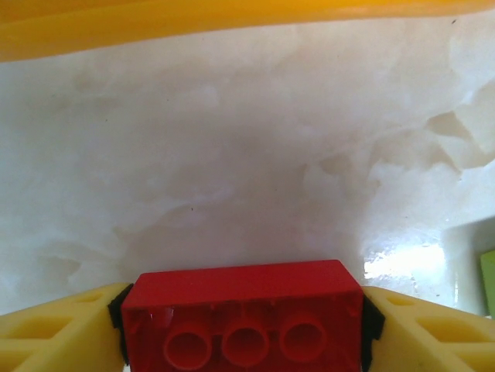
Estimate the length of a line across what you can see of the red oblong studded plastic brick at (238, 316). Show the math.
True size ≈ 6.2 cm
Edges: (123, 316), (360, 316)
Size in the image = 360 − 123 = 237 px
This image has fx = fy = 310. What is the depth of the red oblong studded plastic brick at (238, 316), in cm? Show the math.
Depth = focal length × true size / size in the image = 310 × 6.2 / 237 = 8.1 cm
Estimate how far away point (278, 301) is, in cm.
8.0
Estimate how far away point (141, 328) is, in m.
0.079
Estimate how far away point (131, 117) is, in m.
0.092
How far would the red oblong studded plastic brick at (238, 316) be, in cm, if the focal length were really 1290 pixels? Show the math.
Depth = focal length × true size / size in the image = 1290 × 6.2 / 237 = 33.7 cm
